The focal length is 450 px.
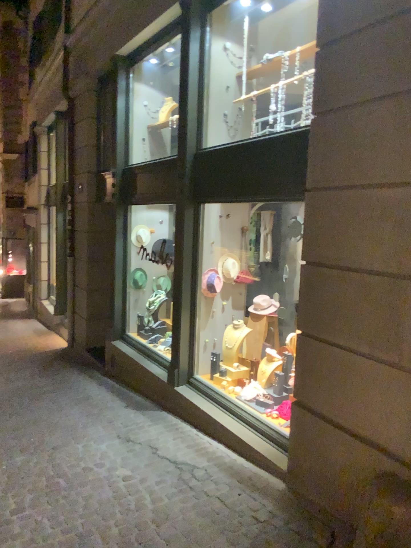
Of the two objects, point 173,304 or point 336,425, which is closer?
point 336,425

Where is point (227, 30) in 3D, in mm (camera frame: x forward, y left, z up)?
(4559, -223, 2387)

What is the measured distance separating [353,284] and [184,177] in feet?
7.64

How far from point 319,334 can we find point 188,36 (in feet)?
10.5

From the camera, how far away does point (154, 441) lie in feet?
12.8

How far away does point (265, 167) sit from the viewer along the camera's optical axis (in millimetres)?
3568

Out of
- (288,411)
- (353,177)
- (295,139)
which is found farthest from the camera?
(288,411)

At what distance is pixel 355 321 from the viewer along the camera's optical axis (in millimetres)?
2611

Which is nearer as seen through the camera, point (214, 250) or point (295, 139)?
point (295, 139)

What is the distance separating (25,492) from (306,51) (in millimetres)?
3950

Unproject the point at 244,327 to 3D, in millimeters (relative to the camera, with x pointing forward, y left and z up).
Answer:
(4730, -410, -620)

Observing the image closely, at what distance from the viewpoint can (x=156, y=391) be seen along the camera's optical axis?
4832 millimetres

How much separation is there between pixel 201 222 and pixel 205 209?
140 millimetres

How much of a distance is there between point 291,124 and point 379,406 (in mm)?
2347

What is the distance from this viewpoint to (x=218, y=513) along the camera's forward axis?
2814 millimetres

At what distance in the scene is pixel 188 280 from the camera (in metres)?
4.63

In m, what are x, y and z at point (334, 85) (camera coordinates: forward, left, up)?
(2.72, -0.77, 1.09)

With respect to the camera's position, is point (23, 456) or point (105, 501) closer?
point (105, 501)

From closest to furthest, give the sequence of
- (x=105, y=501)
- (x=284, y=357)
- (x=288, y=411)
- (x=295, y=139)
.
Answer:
1. (x=105, y=501)
2. (x=295, y=139)
3. (x=288, y=411)
4. (x=284, y=357)

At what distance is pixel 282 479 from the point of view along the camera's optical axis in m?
3.16

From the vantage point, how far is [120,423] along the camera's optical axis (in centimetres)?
430

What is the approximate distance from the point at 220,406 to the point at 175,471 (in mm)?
910

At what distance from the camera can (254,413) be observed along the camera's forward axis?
12.6 ft
